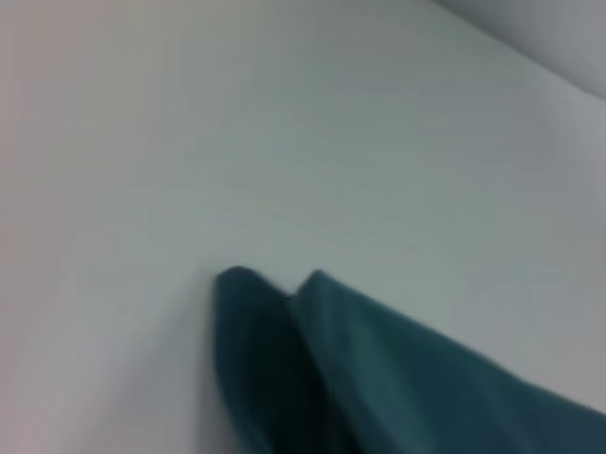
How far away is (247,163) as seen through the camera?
1.375 feet

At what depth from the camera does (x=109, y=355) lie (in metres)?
0.268

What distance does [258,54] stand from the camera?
0.538 m

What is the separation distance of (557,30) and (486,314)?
2.175 ft

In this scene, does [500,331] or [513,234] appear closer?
[500,331]

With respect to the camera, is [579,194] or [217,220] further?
[579,194]

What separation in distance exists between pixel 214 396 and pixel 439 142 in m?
0.378

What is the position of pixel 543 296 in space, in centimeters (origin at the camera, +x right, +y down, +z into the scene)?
(16.7, 4.9, 49.3)

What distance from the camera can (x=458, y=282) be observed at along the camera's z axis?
17.56 inches

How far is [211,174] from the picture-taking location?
391mm

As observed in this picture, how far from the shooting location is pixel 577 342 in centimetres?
47.2

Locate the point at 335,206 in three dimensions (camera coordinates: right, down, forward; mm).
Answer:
(20, -13, 436)

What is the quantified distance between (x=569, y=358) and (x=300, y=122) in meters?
0.237

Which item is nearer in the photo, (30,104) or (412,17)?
(30,104)

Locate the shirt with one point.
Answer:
(410, 414)

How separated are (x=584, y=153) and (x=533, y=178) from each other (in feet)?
0.589

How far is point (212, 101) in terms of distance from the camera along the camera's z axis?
1.474 feet

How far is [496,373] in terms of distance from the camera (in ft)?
1.251
